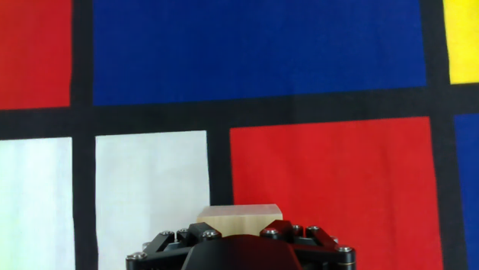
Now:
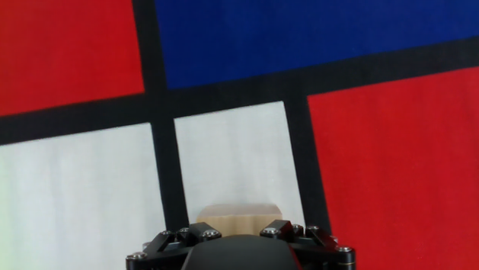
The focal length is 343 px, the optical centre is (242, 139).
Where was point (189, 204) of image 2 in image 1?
[100, 222]
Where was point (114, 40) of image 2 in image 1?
[47, 51]
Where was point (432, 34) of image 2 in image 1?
[358, 81]
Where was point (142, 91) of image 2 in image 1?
[68, 105]
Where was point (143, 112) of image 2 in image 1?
[67, 125]
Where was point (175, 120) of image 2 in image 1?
[97, 137]
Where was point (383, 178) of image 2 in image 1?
[294, 217]
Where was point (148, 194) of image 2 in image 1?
[60, 208]
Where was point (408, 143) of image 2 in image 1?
[322, 185]
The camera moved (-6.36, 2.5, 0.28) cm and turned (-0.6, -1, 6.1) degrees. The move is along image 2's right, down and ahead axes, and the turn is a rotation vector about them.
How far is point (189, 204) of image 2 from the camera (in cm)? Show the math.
Same point in image 1: (100, 222)
Lens distortion: small
Without the rotation = (100, 222) rotated by (0.6, 1, -6.1) degrees = (117, 232)
Disparity in x = 117 - 189 = -72 px
Pixels from centre = 117 - 242 = -125 px
Depth = (focal length × move right - pixels from centre × move ahead) / disparity = (343 × (-6.36) - (-125) × 0.28) / (-72) = (-2181.48 - (-35)) / (-72) = -2146.48 / (-72) = 29.8 cm
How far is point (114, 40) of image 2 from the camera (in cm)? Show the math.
Same point in image 1: (47, 51)
Lens distortion: small
Without the rotation = (47, 51) rotated by (0.6, 1, -6.1) degrees = (46, 69)
Disparity in x = 46 - 114 = -68 px
Pixels from centre = 46 - 242 = -196 px
Depth = (focal length × move right - pixels from centre × move ahead) / disparity = (343 × (-6.36) - (-196) × 0.28) / (-68) = (-2181.48 - (-54.88)) / (-68) = -2126.6 / (-68) = 31.3 cm
